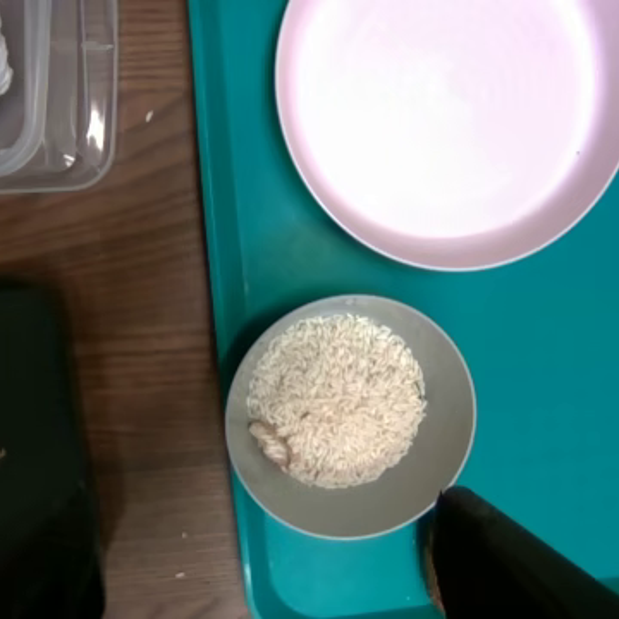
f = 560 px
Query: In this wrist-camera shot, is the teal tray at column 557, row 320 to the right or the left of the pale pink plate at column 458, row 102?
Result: Right.
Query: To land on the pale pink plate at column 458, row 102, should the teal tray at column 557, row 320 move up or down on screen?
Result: Up.
